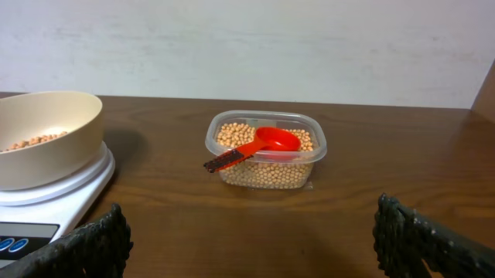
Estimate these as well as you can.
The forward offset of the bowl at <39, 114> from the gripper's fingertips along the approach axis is 26.9 cm.
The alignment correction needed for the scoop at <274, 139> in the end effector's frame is 3.9 cm to the right and 7.6 cm down.
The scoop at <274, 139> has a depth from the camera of 35.0 cm.
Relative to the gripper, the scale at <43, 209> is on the left.
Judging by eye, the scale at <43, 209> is 27.8 cm from the camera.
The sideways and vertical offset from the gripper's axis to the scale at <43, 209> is 22.7 cm to the left and 11.8 cm down.
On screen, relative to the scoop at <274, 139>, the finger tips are lower.
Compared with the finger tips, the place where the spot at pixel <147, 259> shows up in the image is lower.
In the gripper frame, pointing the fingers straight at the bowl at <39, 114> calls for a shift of 30.2 cm to the left and 4.8 cm down.
